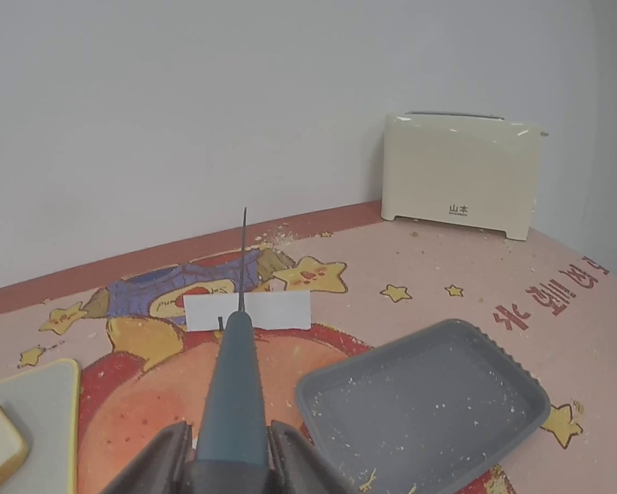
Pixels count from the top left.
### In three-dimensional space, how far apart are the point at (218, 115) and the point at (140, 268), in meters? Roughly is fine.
0.26 m

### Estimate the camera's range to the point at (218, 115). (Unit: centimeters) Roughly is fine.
39 cm

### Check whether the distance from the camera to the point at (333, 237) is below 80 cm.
yes

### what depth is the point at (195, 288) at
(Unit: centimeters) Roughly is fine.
31 cm

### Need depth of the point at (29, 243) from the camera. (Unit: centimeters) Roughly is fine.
33 cm

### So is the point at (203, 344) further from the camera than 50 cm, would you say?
no

